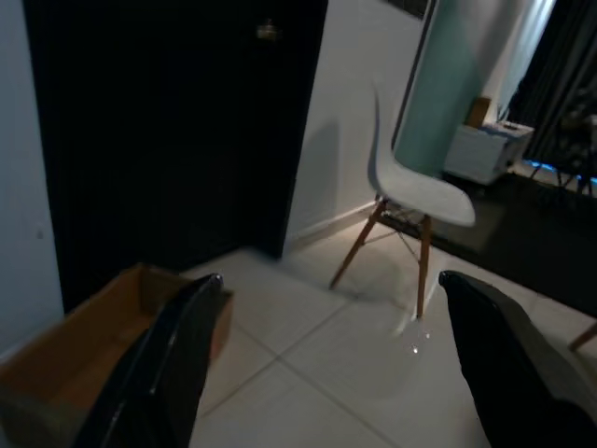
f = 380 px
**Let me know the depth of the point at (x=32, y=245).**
31.4 inches

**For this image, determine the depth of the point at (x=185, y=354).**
3.1 inches

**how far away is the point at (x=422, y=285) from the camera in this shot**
53.2 inches

